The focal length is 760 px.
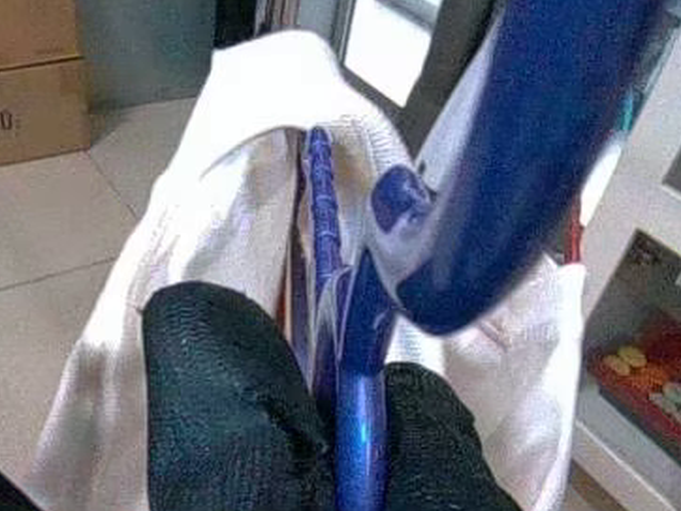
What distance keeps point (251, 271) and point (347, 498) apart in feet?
0.296

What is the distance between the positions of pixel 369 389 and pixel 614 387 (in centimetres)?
107.9

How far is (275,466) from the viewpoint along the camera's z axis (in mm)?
62

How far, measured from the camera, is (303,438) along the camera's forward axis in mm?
66

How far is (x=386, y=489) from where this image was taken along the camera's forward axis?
6.8 centimetres

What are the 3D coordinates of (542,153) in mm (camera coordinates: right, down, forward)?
(13, -6, 50)

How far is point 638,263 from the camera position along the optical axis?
0.960 meters

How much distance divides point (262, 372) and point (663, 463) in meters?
1.067

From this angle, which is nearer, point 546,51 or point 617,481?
point 546,51

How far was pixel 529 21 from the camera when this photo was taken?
0.048 meters

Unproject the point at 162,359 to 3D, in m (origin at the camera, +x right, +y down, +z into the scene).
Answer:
(-0.018, 0.011, 0.076)

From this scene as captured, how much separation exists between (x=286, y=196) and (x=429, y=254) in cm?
9.8

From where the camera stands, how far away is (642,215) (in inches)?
35.76

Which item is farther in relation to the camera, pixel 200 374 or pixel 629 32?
pixel 200 374

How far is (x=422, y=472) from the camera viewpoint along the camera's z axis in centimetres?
6.8

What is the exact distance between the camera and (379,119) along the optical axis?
0.538 ft

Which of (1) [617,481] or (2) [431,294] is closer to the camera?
(2) [431,294]
